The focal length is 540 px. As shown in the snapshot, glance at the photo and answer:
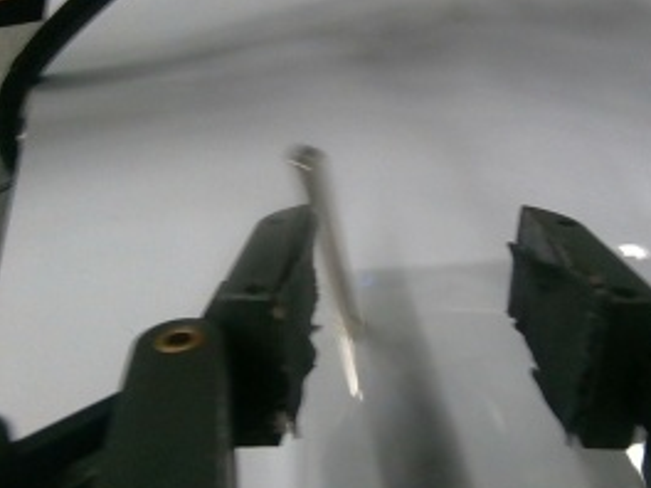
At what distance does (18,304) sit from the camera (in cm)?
17.3

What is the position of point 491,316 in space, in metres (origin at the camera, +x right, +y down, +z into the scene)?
(0.047, 0.020, 0.148)

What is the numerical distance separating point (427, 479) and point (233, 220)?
0.324 feet

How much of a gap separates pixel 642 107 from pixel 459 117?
65 millimetres

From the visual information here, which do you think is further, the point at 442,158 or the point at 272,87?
the point at 272,87

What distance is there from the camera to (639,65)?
196 millimetres

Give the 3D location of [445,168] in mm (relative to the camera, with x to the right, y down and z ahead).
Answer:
(41, -26, 180)

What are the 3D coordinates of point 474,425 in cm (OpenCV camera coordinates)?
(3.7, 4.5, 13.2)

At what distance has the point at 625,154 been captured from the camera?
17.3cm

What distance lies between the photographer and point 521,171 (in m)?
0.175

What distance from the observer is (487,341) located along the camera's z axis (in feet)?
0.472

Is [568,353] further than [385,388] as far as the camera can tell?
No

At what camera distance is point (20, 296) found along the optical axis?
174 millimetres

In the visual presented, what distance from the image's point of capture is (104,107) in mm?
222

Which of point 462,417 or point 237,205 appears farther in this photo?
point 237,205

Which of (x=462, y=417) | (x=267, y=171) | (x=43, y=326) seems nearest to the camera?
(x=462, y=417)

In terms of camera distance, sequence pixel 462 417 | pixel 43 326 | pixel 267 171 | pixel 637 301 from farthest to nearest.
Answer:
1. pixel 267 171
2. pixel 43 326
3. pixel 462 417
4. pixel 637 301

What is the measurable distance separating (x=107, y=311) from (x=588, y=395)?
0.139 metres

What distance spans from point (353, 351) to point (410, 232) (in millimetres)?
42

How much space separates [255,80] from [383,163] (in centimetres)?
7.1

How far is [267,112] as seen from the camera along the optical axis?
208 millimetres

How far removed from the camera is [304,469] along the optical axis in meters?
0.133

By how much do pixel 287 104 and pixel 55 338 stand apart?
0.373 feet
